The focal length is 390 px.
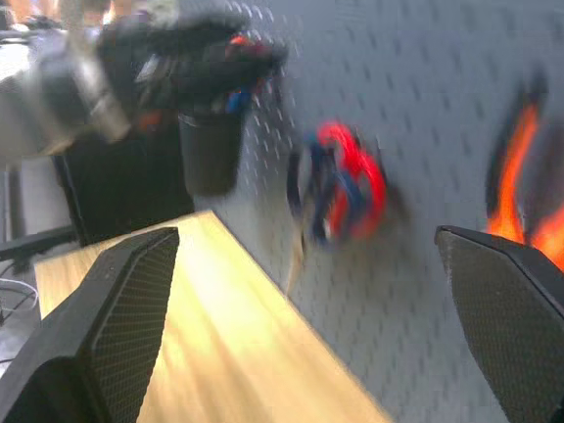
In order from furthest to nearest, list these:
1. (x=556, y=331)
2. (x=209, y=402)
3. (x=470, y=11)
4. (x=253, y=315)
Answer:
(x=253, y=315) → (x=209, y=402) → (x=470, y=11) → (x=556, y=331)

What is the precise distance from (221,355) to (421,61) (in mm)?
361

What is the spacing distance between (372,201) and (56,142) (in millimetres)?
209

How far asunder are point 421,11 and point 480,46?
0.045m

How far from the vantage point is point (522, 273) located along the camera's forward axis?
7.3 cm

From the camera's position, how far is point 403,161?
0.277m

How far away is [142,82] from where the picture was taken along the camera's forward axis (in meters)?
0.230

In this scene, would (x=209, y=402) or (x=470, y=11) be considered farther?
(x=209, y=402)

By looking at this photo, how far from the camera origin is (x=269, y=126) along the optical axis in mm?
416

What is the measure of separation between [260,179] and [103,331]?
0.416 m

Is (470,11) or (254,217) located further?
(254,217)

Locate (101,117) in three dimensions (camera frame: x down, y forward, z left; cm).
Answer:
(-5.8, 23.2, 11.1)

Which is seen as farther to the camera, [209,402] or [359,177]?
[209,402]

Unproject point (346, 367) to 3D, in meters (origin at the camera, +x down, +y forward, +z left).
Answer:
(0.168, 0.421, -0.069)

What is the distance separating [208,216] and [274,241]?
21.7 cm

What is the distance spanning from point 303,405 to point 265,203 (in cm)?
22.9

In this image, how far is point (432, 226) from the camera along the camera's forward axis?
10.77 inches

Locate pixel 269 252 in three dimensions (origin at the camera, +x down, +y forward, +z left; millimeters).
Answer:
(54, 518, 16)

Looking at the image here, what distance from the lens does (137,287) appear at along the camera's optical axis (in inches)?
2.96

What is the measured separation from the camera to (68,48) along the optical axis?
209mm

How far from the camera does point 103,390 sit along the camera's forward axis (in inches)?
2.41

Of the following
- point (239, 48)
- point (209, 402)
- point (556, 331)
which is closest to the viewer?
point (556, 331)

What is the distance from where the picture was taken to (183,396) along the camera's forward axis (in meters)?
0.403
